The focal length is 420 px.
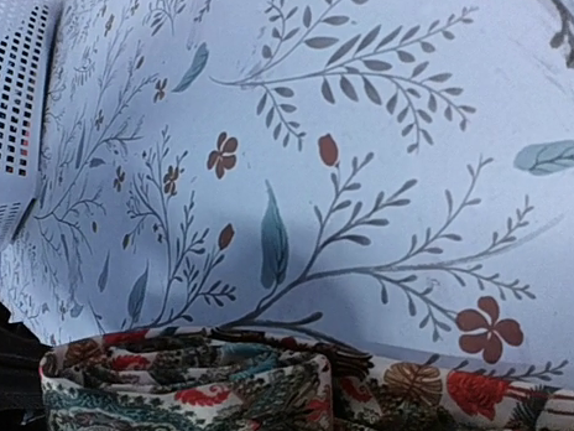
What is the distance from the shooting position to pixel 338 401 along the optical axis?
97 millimetres

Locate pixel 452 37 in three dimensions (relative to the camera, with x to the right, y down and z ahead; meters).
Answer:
(0.039, -0.043, 0.090)

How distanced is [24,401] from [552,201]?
14.5cm

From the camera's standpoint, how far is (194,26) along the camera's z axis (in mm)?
175

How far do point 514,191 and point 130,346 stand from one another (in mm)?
96

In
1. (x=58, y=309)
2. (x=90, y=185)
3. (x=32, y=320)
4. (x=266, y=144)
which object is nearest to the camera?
(x=266, y=144)

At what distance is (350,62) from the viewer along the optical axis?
11.2 cm

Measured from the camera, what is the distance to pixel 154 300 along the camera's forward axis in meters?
0.175

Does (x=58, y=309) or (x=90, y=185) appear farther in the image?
(x=58, y=309)

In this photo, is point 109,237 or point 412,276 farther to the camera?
point 109,237

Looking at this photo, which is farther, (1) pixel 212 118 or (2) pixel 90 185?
(2) pixel 90 185

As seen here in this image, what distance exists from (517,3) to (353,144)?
0.055m

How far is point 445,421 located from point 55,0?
1.830 ft

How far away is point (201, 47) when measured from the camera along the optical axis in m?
0.169

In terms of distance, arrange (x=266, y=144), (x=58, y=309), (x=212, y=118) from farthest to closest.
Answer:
(x=58, y=309), (x=212, y=118), (x=266, y=144)

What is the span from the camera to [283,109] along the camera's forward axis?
12.8 centimetres

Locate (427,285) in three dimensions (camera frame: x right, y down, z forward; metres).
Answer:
(0.031, 0.015, 0.090)

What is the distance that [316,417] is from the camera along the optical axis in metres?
0.088

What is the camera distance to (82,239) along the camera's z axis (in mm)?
251

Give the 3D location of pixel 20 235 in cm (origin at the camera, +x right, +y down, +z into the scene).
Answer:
(-30.8, 1.9, 42.1)

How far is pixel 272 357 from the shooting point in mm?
94

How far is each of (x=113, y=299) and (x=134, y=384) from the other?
13.5cm

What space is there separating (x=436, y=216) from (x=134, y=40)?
0.210 meters
